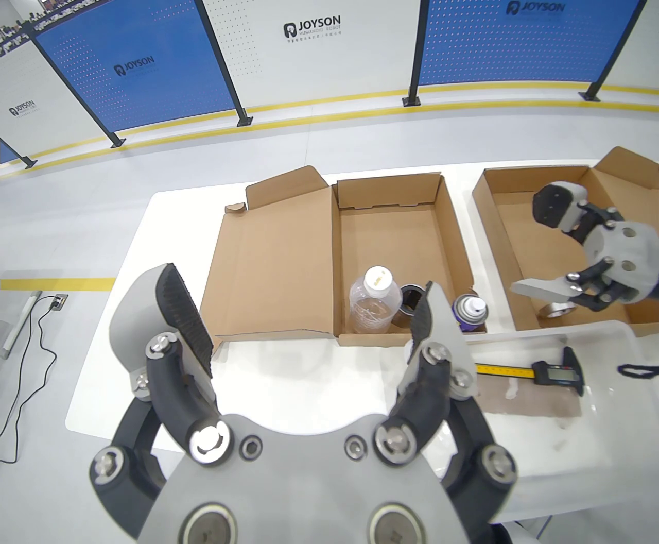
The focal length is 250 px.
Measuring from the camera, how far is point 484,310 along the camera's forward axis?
312 mm

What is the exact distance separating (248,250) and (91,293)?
1.66m

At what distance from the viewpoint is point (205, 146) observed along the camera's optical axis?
2.18 m

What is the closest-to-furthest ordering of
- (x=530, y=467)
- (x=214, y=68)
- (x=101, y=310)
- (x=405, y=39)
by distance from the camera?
(x=530, y=467) → (x=101, y=310) → (x=405, y=39) → (x=214, y=68)

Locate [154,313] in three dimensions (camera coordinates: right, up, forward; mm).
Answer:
(-57, -14, 88)

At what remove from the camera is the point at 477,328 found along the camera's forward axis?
342 mm

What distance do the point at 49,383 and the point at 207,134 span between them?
7.332ft

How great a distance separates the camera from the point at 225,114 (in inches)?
90.08

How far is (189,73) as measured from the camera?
1.96 meters

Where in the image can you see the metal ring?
(558, 309)

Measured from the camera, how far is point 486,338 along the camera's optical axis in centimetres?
31.6

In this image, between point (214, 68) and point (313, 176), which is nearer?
point (313, 176)

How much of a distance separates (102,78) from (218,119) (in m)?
1.02

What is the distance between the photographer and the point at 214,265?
20.79 inches

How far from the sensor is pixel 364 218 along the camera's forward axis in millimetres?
532

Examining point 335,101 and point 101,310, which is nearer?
point 101,310

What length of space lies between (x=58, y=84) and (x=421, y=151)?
10.489ft

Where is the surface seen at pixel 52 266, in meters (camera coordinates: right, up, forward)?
(-1.962, 0.066, 1.738)
